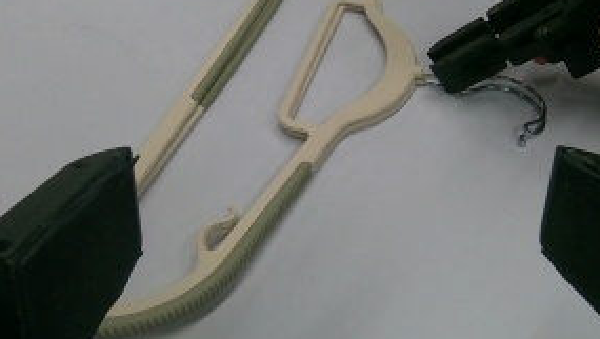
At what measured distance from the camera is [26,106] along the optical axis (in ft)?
0.843

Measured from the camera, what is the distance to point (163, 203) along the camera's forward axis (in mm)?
220

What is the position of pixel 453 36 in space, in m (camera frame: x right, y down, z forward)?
(0.096, -0.083, 0.283)

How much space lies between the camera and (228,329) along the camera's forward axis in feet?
0.599

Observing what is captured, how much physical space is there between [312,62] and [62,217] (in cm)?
24.6

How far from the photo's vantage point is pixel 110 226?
8.3 cm

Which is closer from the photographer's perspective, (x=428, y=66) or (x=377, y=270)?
(x=377, y=270)

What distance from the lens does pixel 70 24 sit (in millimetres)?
314

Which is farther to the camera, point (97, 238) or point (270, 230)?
point (270, 230)

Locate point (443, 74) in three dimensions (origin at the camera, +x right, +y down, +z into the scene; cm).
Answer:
(8.8, -5.8, 27.7)

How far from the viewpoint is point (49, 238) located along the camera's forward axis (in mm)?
65

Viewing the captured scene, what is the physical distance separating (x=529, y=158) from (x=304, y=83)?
5.39 inches

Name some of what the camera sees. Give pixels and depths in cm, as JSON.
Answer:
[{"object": "chrome hook", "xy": [537, 104], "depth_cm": 28.5}]

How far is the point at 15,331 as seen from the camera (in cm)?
6.1

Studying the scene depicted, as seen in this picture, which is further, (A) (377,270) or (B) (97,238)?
(A) (377,270)

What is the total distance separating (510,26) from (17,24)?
327 millimetres

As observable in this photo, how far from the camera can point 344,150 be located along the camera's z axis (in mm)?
250

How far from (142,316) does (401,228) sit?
12.0 centimetres
